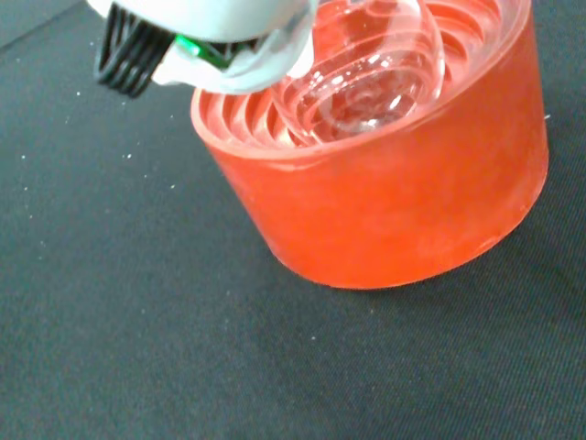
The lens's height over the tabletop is 4.9in.
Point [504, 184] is 0.7in above the tabletop.
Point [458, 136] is 1.6in above the tabletop.
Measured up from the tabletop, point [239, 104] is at 1.6in.
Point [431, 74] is 1.4in above the tabletop.
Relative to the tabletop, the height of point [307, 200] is 1.5in.
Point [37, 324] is 0.0in above the tabletop.
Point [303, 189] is 1.6in above the tabletop.
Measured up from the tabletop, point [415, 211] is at 1.1in.
